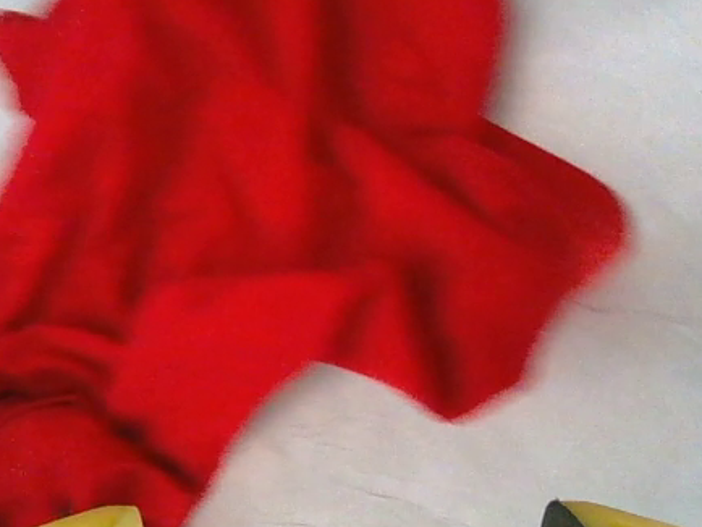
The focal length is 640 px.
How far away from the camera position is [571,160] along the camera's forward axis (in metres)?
0.186

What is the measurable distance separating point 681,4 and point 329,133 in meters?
0.111

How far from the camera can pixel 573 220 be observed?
0.182m

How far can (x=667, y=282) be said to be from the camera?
175 millimetres

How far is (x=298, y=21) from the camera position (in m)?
0.228

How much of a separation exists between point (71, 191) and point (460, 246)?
18.8 centimetres

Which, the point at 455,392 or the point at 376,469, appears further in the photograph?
the point at 376,469

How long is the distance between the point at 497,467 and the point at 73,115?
0.227 metres

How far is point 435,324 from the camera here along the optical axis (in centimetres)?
20.4

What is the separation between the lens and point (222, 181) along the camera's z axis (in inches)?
9.88

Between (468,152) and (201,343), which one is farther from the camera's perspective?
(201,343)

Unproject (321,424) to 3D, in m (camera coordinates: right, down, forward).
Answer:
(-0.012, 0.063, 0.243)

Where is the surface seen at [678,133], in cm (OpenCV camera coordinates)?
(8.6, -3.4, 17.1)

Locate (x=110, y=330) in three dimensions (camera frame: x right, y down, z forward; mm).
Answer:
(-111, 31, 290)

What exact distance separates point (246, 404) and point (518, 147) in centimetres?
13.8

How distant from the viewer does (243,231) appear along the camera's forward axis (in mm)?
246

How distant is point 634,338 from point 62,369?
9.82 inches

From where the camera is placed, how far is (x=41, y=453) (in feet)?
0.910

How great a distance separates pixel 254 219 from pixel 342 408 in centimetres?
7.9

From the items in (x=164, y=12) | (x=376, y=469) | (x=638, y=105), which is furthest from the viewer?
(x=164, y=12)

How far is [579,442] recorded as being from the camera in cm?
19.1

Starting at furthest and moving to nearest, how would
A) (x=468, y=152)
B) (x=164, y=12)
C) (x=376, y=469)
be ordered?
(x=164, y=12), (x=376, y=469), (x=468, y=152)

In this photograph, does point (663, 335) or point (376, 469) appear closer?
point (663, 335)
